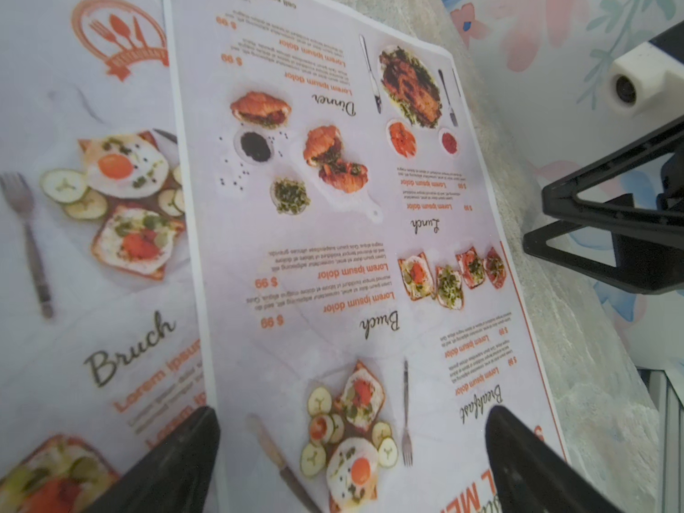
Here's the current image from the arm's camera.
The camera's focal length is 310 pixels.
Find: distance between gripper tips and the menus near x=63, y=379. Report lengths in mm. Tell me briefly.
Looks like 84 mm.
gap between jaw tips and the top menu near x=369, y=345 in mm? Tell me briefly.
That's about 50 mm.
